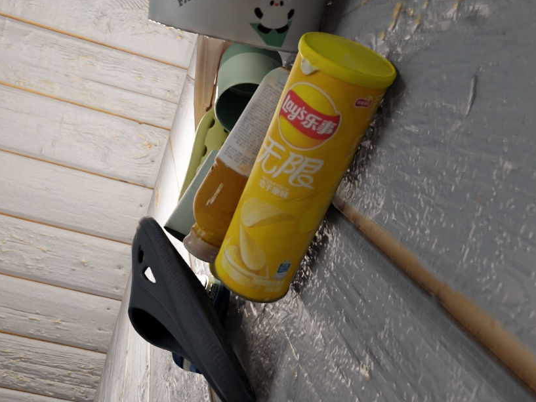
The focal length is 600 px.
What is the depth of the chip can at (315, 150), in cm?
46.9
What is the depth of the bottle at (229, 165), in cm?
55.2
